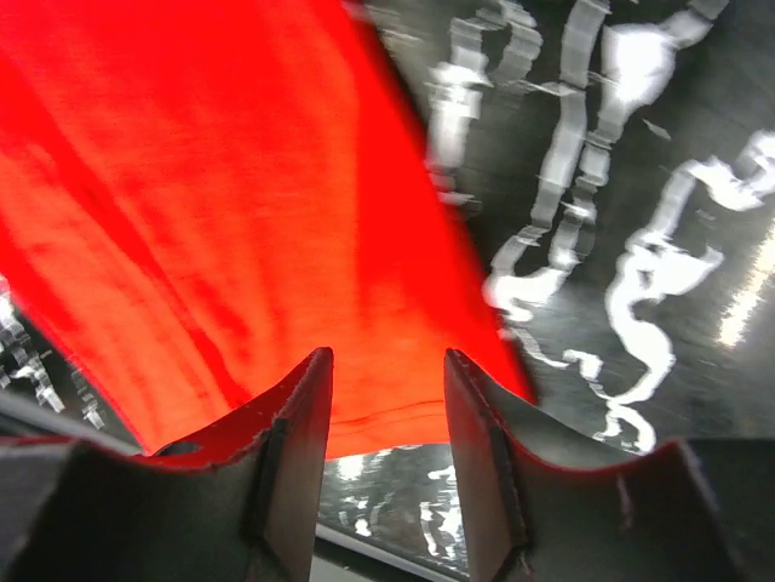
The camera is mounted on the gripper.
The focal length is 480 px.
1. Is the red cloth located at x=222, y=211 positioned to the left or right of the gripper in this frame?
left
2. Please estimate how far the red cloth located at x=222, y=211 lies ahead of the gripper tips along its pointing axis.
6.7 cm
